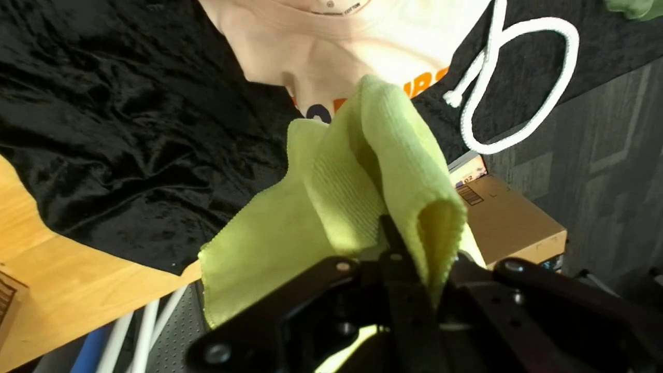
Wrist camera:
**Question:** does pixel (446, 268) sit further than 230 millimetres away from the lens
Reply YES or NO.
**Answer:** NO

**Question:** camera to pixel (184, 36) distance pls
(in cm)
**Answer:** Close to 36.0 centimetres.

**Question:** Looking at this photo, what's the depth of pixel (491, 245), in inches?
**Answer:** The depth is 35.0 inches.

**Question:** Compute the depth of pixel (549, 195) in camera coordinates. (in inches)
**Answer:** It's about 86.0 inches away.

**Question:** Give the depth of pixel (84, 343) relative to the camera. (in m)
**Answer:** Around 0.868 metres.

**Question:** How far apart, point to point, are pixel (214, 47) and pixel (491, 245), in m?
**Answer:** About 0.760 metres.

